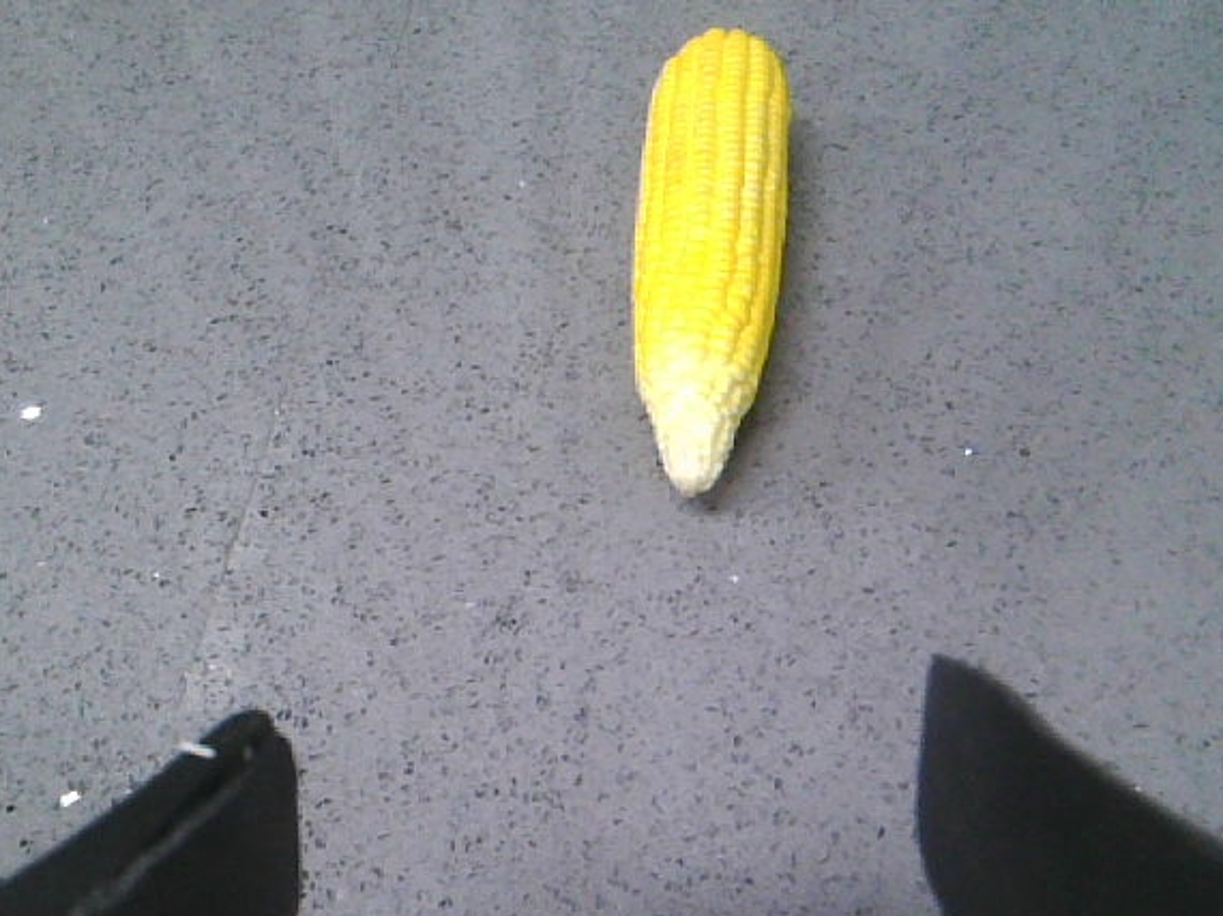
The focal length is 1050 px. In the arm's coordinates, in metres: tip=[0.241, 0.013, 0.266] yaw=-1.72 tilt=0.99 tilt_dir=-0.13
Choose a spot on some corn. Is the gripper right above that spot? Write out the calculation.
Corn: pixel (713, 183)
Going straight down, the gripper lands: below the image
Error right in the image ≈ 0.032 m
Error up in the image ≈ 0.231 m
Image right, in the arm's axes = (cos(yaw), sin(yaw)) = (cos(-1.72), sin(-1.72)) = (-0.149, -0.989)
Image up, in the arm's axes = (-sin(yaw), cos(yaw)) = (0.989, -0.149)
Move = error right × image right + error up × image up = 0.032 × (-0.149, -0.989) + 0.231 × (0.989, -0.149) = (0.224, -0.066) m
Target = tip + move = (0.241, 0.013) + (0.224, -0.066) = (0.465, -0.053) m
Length of the move = √(0.224² + (-0.066)²) = 0.234 m
Lined up (within 0.02 m)? 0.234 ≥ 0.02, so no
